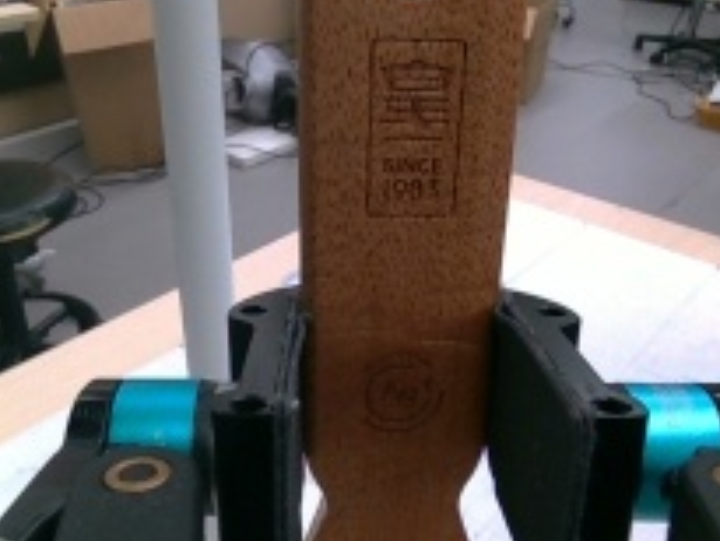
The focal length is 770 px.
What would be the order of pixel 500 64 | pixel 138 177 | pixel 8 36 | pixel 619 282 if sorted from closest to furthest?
pixel 500 64 → pixel 619 282 → pixel 138 177 → pixel 8 36

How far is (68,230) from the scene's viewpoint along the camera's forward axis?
210.5cm

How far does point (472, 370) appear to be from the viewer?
0.098 meters

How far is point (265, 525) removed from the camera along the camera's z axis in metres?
0.072

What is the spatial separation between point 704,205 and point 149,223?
1.668 meters

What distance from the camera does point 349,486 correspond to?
9.8 centimetres

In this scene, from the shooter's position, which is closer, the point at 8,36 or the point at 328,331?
the point at 328,331

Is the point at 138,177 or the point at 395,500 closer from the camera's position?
the point at 395,500

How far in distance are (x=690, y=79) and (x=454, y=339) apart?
392.8cm

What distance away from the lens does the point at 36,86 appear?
2747 mm

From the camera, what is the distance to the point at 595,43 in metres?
4.144

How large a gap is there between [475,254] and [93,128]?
248.8 centimetres

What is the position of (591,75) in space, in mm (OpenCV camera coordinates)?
(1060, -892, 3617)

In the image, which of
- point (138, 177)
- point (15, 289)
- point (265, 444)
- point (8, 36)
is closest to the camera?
point (265, 444)

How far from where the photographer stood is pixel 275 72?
2.706 m

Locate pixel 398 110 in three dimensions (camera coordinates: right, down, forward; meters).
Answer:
(0.004, -0.019, 0.092)

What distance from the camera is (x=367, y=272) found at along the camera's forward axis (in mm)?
94

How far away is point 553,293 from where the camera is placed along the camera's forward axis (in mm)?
639

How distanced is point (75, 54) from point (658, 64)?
2776 mm

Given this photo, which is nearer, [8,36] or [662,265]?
[662,265]

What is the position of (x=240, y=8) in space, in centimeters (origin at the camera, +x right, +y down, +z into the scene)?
(-49.6, -107.2, 317.8)

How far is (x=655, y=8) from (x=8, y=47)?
3.957 metres

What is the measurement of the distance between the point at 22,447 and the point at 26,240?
2.662ft
